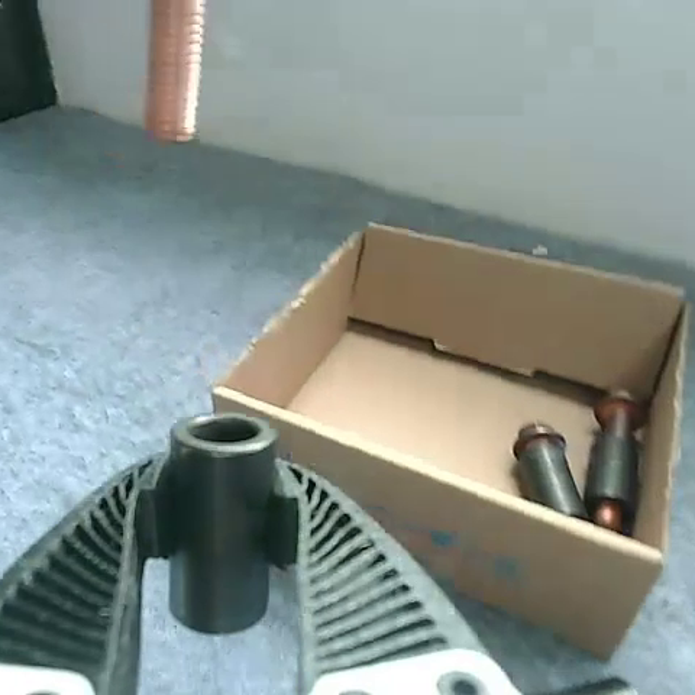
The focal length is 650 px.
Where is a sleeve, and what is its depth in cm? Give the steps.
Location: (219, 537)
Endpoints: (216, 414), (216, 633)
Size in pixels = 633 − 414 = 219 px
Real size ≈ 3.8 cm
Depth = focal length × real size ÷ size in pixels = 650 × 3.8 ÷ 219 = 11.3 cm
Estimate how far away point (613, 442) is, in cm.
26.9
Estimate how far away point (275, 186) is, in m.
0.530
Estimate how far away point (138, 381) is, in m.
0.337
